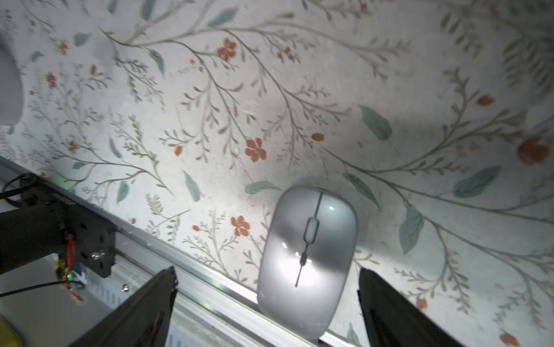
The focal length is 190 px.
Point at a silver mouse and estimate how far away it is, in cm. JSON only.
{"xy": [310, 245], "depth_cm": 12.4}
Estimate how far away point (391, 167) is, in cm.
12.1
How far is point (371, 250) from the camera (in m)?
0.133
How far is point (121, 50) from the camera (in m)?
0.187
